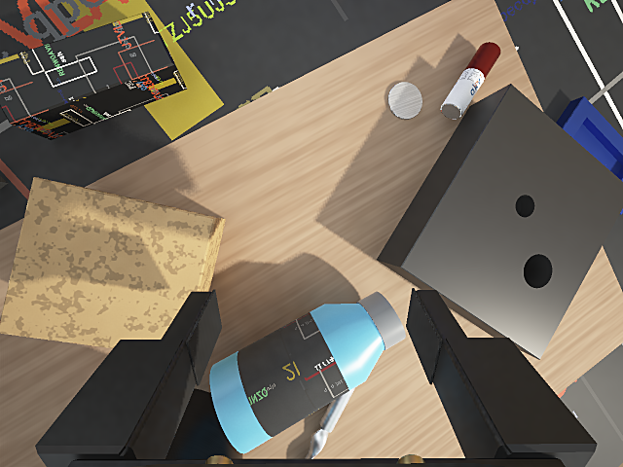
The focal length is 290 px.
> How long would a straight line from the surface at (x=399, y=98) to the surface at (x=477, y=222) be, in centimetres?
9.2cm
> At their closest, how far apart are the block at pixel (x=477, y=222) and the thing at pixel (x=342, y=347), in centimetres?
1.7cm
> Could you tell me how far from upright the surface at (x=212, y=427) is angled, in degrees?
2 deg
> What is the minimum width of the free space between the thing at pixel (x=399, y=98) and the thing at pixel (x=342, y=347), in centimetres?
11.2cm
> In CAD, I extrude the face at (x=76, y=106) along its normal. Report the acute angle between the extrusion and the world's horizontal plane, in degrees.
0 deg
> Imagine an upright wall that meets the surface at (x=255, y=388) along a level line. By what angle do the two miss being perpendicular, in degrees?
30 deg
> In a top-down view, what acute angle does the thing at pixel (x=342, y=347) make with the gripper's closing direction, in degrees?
25 deg
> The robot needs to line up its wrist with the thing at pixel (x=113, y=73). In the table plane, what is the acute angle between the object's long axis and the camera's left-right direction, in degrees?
25 deg
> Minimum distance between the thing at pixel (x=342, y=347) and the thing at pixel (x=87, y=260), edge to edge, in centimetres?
1.8cm
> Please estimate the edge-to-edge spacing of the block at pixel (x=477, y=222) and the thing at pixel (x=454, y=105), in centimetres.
0.5cm
